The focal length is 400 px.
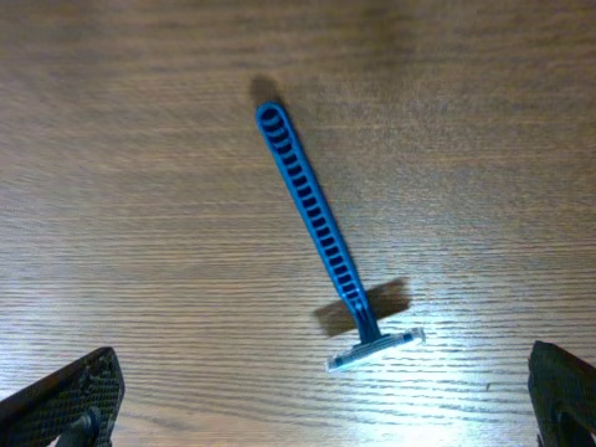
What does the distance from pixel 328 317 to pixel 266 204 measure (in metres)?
0.059

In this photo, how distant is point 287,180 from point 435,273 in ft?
0.252

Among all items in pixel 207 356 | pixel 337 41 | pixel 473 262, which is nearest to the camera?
pixel 337 41

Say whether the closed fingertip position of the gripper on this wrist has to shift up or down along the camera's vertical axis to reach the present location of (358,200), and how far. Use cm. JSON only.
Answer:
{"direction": "up", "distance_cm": 4.4}

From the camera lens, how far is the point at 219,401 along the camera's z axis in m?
0.203

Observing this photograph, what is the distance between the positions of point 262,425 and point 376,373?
66 mm

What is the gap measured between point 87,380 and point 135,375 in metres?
0.128

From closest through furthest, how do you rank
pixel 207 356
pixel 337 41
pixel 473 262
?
pixel 337 41 < pixel 473 262 < pixel 207 356

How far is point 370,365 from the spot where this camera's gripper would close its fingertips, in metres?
0.106

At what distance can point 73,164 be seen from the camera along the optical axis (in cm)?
16.7

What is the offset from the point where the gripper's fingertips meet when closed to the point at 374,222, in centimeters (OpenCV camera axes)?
(2.8, -3.5, 7.3)

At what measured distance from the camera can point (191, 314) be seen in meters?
0.187

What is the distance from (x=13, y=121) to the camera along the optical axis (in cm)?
16.3

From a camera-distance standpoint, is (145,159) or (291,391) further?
(291,391)

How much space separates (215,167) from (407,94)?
0.080 m

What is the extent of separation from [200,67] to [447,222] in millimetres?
116

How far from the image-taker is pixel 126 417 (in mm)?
209

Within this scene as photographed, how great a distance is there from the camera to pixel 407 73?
0.148 meters

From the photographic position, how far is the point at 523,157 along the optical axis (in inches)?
6.12

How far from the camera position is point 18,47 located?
0.505 ft

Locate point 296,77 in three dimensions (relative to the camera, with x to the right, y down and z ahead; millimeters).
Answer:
(-1, -55, 151)

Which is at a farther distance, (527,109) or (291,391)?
(291,391)

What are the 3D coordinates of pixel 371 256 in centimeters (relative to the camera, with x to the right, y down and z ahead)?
(3.2, 1.4, 17.3)

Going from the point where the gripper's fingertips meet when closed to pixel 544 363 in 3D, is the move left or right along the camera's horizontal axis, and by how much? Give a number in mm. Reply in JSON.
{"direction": "right", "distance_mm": 51}

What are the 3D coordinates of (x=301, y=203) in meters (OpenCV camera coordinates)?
(0.001, -0.008, 0.158)

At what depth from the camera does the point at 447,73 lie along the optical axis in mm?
148
